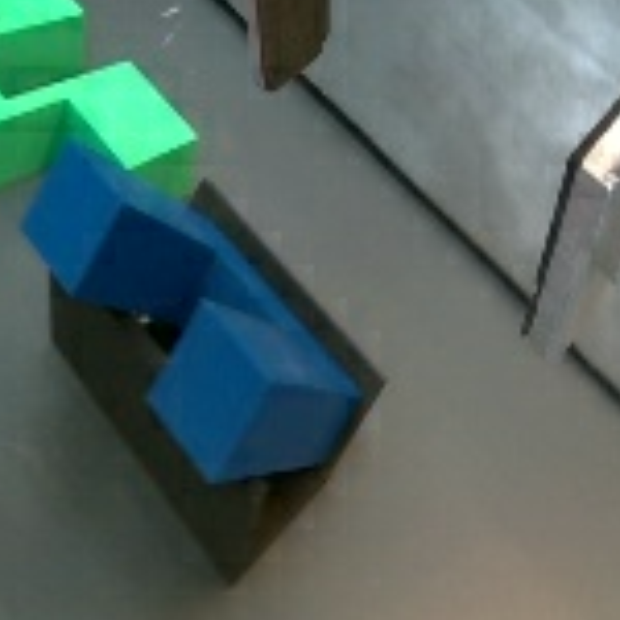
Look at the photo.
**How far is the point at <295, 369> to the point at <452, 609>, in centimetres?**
11.7 cm

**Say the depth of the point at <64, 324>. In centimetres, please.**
28.2 cm

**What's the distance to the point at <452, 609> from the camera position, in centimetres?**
27.5 cm

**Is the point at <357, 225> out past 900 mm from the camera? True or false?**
false

